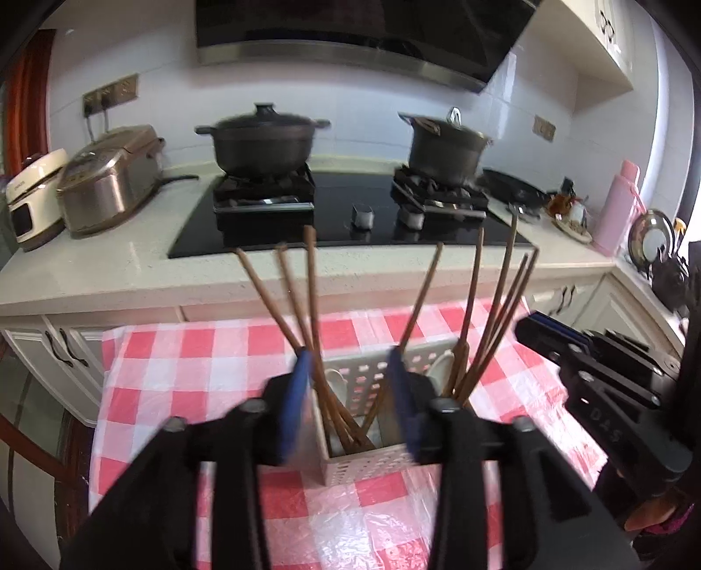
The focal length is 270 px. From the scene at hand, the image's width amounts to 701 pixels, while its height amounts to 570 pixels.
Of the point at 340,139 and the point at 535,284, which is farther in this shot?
the point at 340,139

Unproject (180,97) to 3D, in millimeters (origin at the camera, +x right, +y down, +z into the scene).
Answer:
(-524, -594, 558)

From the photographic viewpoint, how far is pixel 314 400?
7.02 inches

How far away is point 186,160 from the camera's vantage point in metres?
0.701

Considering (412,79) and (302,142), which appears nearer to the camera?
(302,142)

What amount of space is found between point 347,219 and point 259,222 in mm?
170

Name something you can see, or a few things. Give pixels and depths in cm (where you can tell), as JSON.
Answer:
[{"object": "white perforated holder", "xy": [373, 465], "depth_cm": 18.6}, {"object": "lidded black pot", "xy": [263, 145], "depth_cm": 43.8}, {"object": "taller pot", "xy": [447, 149], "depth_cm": 54.8}, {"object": "red-and-white checked tablecloth", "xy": [197, 351], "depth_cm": 35.9}, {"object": "pink bottle", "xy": [622, 206]}]

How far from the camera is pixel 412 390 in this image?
94 mm

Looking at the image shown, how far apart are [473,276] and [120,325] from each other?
54.7 cm

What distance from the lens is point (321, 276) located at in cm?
37.9

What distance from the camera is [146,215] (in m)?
0.488

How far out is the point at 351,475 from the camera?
0.681ft

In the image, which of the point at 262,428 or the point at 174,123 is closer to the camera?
the point at 262,428

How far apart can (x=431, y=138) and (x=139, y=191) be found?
0.724m

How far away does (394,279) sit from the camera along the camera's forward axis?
1.359 ft

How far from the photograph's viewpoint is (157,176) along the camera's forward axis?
56.0 centimetres

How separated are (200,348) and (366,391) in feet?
0.887

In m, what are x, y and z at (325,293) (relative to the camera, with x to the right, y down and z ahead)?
(-0.035, 0.007, 0.398)
